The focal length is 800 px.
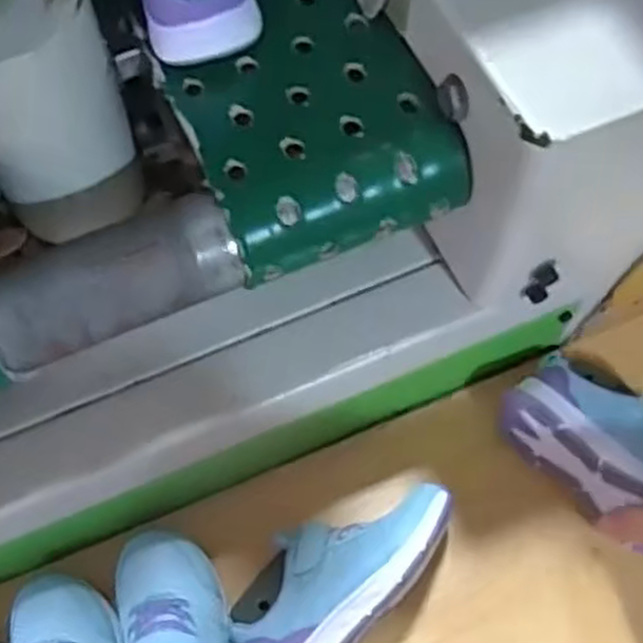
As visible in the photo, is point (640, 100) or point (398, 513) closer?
point (640, 100)

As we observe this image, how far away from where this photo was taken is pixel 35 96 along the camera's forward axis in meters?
0.445

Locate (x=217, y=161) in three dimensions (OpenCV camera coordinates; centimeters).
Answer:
(-5.8, -8.5, 44.5)

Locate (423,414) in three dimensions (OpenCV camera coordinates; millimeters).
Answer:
(81, 78, 643)

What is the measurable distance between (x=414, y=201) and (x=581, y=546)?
30.1 cm

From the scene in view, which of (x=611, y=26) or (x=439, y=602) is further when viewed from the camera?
(x=439, y=602)

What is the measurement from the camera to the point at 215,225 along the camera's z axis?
43.7 centimetres

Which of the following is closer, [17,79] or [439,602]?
[17,79]

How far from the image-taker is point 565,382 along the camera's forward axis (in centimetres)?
59.7

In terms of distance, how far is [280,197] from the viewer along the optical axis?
0.437 metres

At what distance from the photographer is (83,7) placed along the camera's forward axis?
0.444m

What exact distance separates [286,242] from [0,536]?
27.3 centimetres

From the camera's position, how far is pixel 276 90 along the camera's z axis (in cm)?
47.3

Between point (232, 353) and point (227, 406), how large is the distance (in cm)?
3.6

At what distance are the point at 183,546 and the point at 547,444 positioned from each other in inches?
10.83

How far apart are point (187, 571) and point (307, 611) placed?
0.299ft

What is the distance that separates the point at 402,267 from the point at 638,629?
309mm

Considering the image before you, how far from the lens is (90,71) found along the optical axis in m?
0.465

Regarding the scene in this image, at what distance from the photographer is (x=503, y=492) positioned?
607 millimetres

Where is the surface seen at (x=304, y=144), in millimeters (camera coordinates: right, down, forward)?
(-11, -95, 450)

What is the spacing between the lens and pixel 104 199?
21.77 inches
